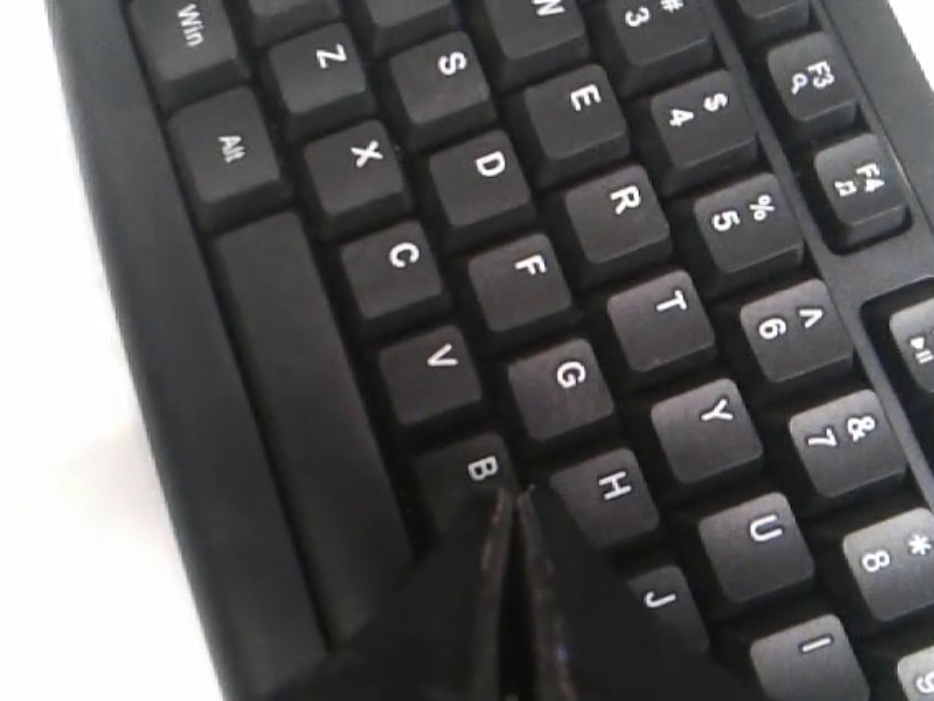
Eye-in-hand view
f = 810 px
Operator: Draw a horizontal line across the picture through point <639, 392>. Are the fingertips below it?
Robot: Yes.
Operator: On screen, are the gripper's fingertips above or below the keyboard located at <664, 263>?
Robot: The gripper's fingertips appear below the keyboard located at <664, 263> in the image.
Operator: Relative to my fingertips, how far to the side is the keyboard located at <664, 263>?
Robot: Probably 2.6 cm right.
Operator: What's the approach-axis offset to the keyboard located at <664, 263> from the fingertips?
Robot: That'd be 3.1 cm.
